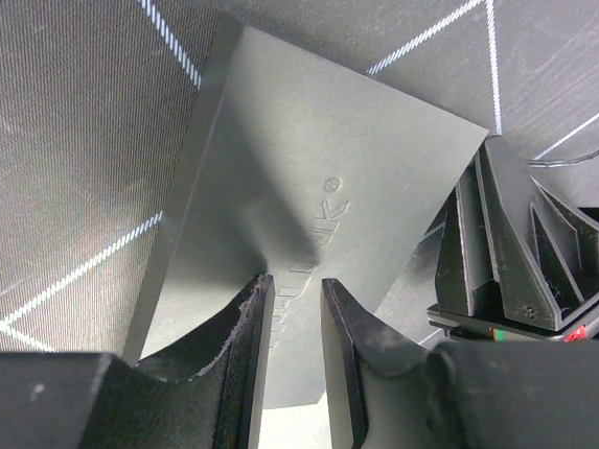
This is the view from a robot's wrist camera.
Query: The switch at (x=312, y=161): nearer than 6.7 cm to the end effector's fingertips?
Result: Yes.
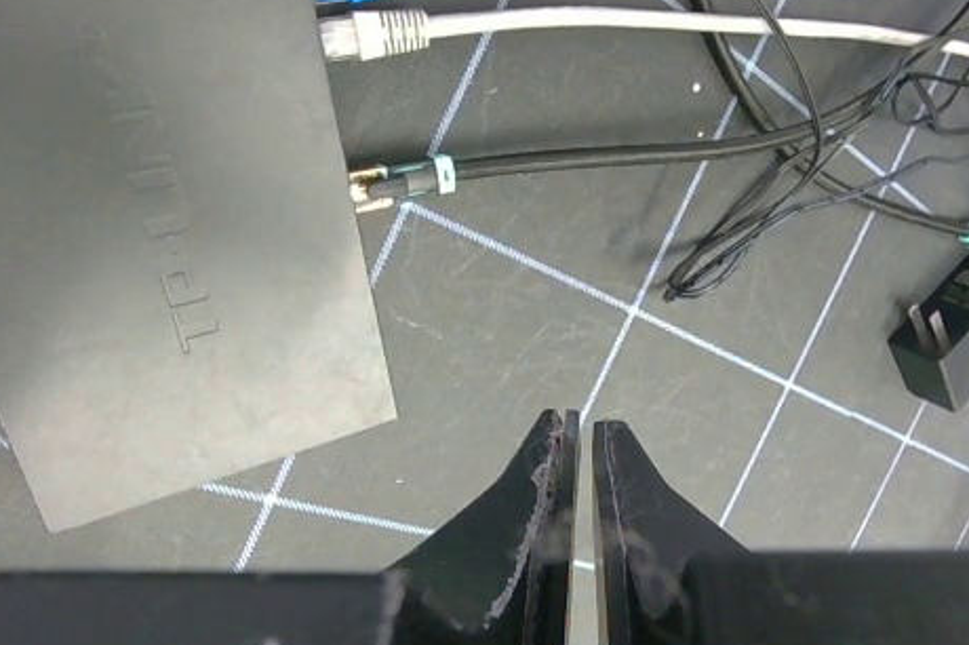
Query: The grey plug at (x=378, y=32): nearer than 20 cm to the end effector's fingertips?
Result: Yes.
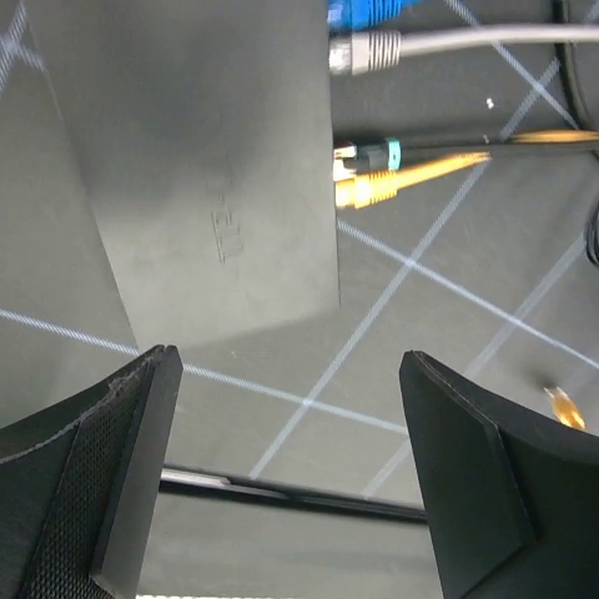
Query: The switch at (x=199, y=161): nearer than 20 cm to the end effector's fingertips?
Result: Yes.
